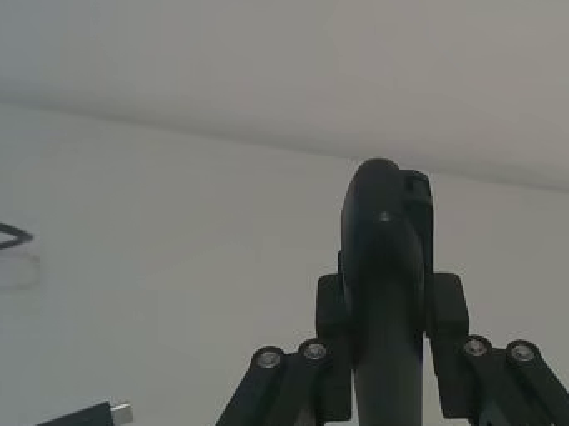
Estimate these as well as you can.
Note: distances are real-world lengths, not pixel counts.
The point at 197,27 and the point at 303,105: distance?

5.7 inches

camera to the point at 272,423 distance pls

5.4 inches

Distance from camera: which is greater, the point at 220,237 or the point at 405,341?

the point at 220,237

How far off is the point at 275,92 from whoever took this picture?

28.2 inches

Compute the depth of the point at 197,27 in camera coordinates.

28.2 inches

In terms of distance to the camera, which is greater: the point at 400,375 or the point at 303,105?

the point at 303,105

